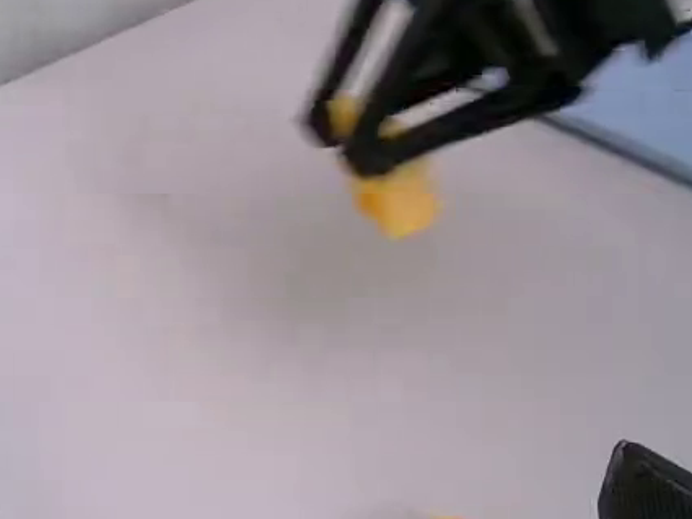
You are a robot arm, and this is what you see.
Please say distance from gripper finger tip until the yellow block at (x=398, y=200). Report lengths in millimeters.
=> approximately 146 millimeters
